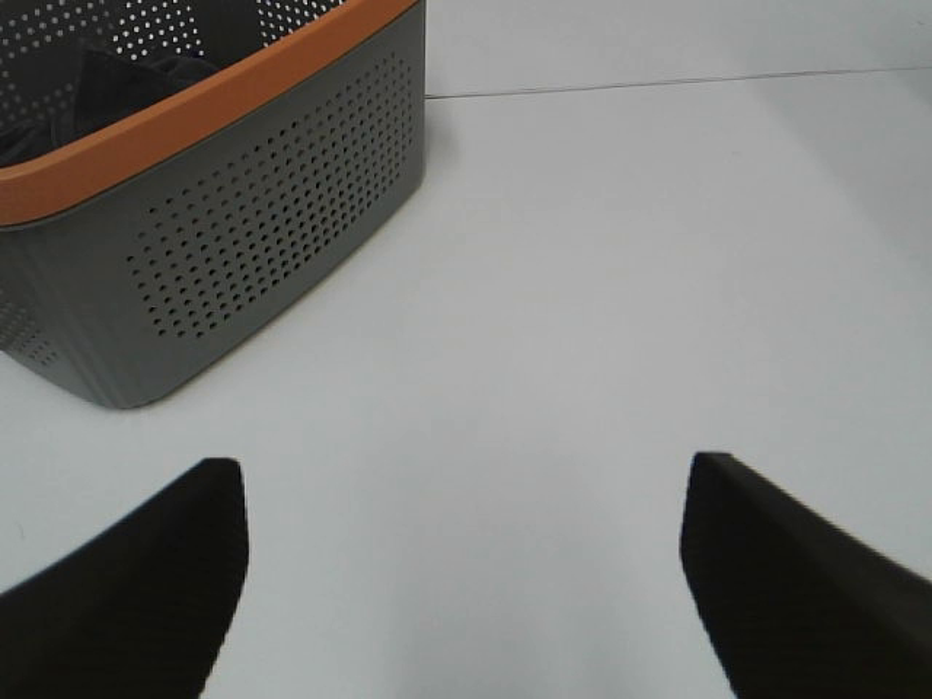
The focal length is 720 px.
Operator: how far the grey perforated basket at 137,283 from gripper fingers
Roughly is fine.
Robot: 13 in
